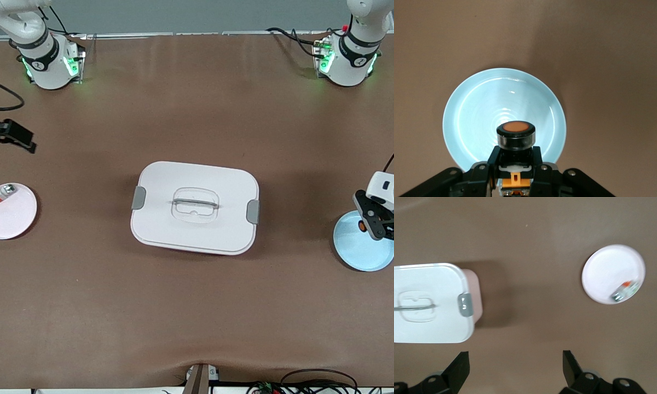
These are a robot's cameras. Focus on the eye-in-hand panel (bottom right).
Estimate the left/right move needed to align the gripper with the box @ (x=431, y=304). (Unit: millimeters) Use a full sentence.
The left/right displacement of the box @ (x=431, y=304) relative to the tool tip is 262 millimeters to the left.
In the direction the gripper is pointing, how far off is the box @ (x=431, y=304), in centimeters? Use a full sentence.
Moving straight along its axis, the tool tip reaches the level of the box @ (x=431, y=304) after 29.8 centimeters.
